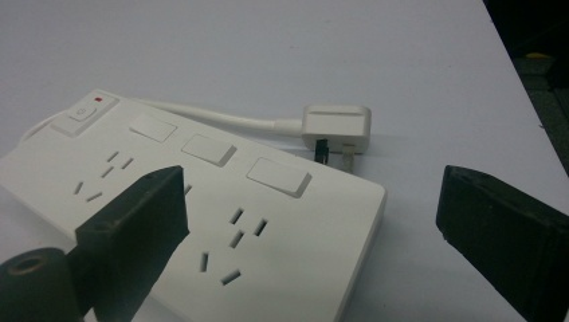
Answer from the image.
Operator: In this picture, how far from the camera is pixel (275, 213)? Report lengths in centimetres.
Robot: 13.0 centimetres
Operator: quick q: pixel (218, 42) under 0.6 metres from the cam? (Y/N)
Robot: Y
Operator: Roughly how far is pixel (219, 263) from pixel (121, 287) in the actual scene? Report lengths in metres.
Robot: 0.059 metres
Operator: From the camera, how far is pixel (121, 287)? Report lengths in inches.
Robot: 2.5 inches
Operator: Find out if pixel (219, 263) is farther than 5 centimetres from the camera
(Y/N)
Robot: Y
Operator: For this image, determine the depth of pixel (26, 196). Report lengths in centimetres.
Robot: 15.7 centimetres
